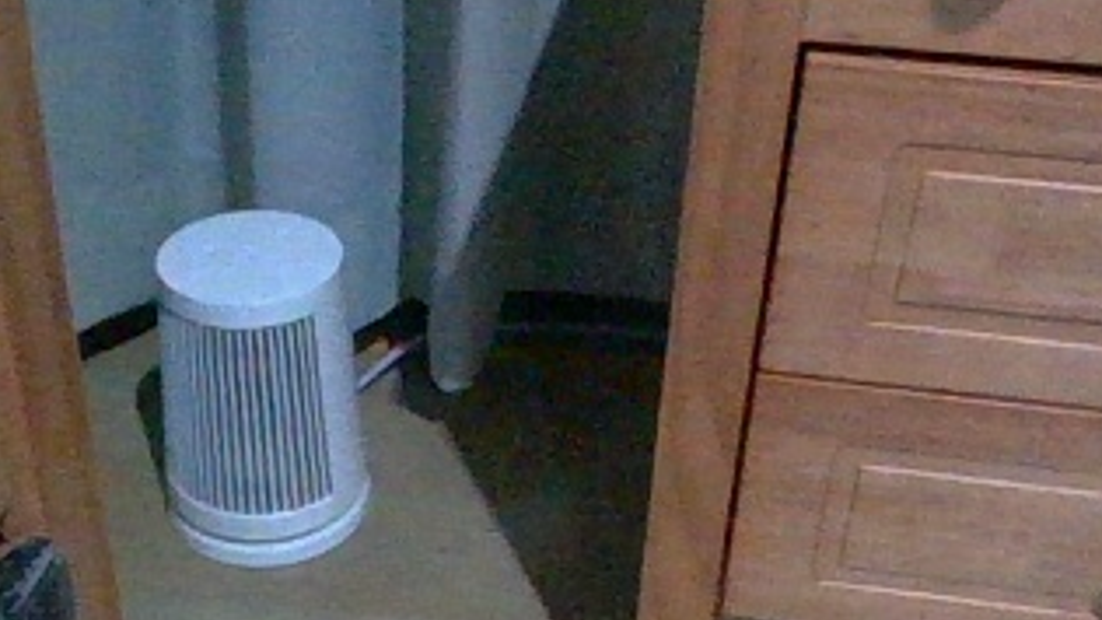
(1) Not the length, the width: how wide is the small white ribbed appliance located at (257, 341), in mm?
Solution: 113 mm
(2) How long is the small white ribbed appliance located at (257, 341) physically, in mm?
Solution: 224 mm
